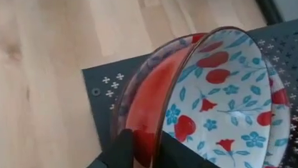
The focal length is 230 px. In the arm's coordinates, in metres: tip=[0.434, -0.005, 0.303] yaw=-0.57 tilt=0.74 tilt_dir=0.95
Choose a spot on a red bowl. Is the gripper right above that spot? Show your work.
Red bowl: at (143, 113)
Where the gripper would land: (140, 145)
Offset right in the image ≈ 0.000 m
Offset up in the image ≈ 0.013 m
Image right, in the arm's axes = (cos(yaw), sin(yaw)) = (cos(-0.57), sin(-0.57)) = (0.842, -0.540)
Image up, in the arm's axes = (-sin(yaw), cos(yaw)) = (0.540, 0.842)
Move = offset right × image right + offset up × image up = 0.000 × (0.842, -0.540) + 0.013 × (0.540, 0.842) = (0.007, 0.011) m
Goal = tip + move = (0.434, -0.005) + (0.007, 0.011) = (0.441, 0.006) m
Length of the move = √(0.007² + 0.011²) = 0.013 m
Lined up (within 0.02 m)? 0.013 < 0.02, so yes
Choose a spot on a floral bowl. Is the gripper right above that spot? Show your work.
Floral bowl: at (226, 100)
Where the gripper would land: (140, 145)
Offset right in the image ≈ 0.070 m
Offset up in the image ≈ 0.043 m
Image right, in the arm's axes = (cos(yaw), sin(yaw)) = (cos(-0.57), sin(-0.57)) = (0.842, -0.540)
Image up, in the arm's axes = (-sin(yaw), cos(yaw)) = (0.540, 0.842)
Move = offset right × image right + offset up × image up = 0.070 × (0.842, -0.540) + 0.043 × (0.540, 0.842) = (0.082, -0.002) m
Goal = tip + move = (0.434, -0.005) + (0.082, -0.002) = (0.516, -0.007) m
Length of the move = √(0.082² + (-0.002)²) = 0.082 m
Lined up (within 0.02 m)? 0.082 ≥ 0.02, so no
